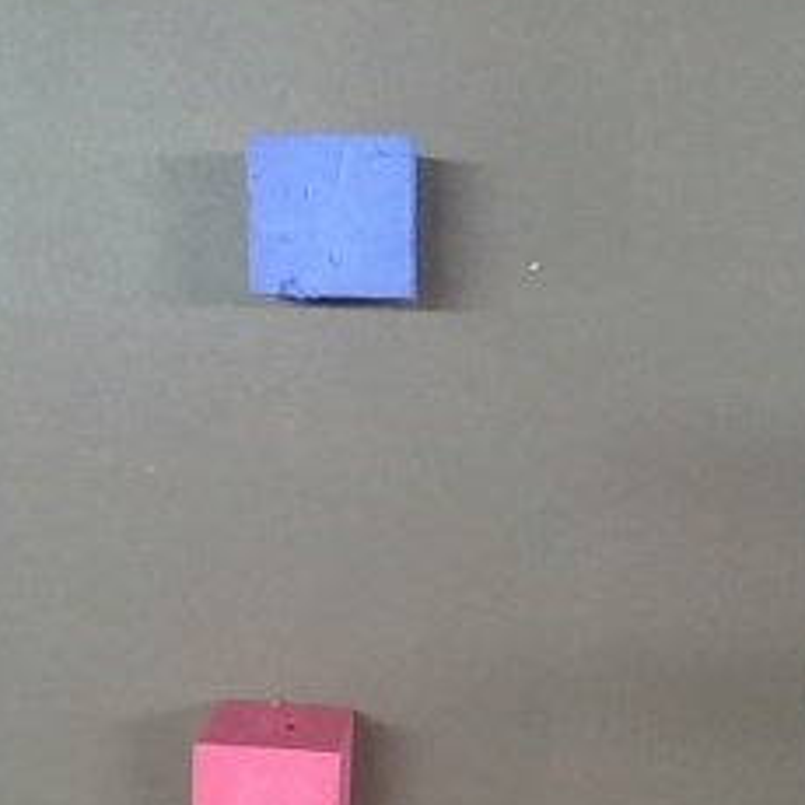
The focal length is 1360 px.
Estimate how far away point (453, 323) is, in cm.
57.0
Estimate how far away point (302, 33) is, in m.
0.546
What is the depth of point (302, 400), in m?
0.576
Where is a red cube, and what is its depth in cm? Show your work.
Pixel: (278, 792)
Edge pixels: (189, 790), (349, 798)
Apparent span = √((349 − 189)² + (798 − 790)²) = 160 px
True span ≈ 6.5 cm
Depth = focal length × true span ÷ apparent span = 1360 × 6.5 ÷ 160 = 55.2 cm
